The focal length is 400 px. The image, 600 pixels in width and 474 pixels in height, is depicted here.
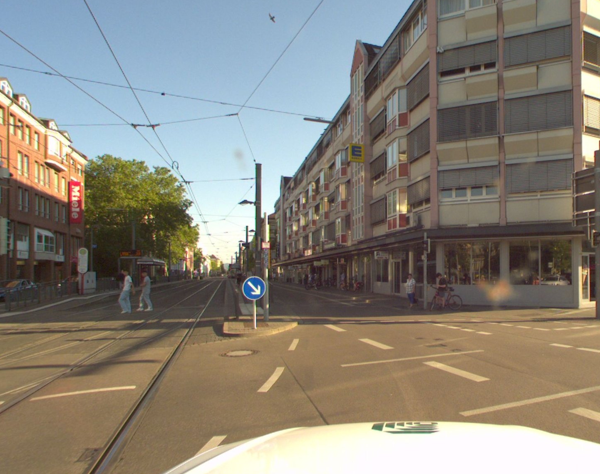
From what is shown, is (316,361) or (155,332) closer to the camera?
(316,361)

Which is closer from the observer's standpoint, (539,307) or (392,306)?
(539,307)

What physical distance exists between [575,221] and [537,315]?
4.18 meters

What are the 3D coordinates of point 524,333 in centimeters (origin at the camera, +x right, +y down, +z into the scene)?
(566, 240, 908)

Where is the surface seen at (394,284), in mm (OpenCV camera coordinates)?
(6151, 2989, 25335)

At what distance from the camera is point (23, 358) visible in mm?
8751

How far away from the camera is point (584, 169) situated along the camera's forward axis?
45.7ft

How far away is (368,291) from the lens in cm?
2981

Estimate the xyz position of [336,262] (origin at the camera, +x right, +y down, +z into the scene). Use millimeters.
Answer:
(4263, 2776, 44460)

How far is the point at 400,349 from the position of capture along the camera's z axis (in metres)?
7.80

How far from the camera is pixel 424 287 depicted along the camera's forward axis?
17536 mm

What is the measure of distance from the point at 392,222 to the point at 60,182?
4587cm

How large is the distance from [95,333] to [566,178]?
17885mm

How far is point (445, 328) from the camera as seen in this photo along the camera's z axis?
10592mm

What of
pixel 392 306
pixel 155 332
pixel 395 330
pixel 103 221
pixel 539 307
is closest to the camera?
pixel 395 330

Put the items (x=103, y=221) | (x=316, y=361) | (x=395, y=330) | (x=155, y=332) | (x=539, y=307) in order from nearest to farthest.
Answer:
(x=316, y=361)
(x=395, y=330)
(x=155, y=332)
(x=539, y=307)
(x=103, y=221)

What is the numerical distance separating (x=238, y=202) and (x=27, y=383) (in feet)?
44.2

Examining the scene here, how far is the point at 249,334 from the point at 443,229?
38.0ft

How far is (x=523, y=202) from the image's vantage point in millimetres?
16856

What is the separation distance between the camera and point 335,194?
41631mm

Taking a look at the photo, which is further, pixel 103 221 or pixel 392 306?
pixel 103 221

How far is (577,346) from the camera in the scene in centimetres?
705

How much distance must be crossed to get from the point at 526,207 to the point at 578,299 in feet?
15.8
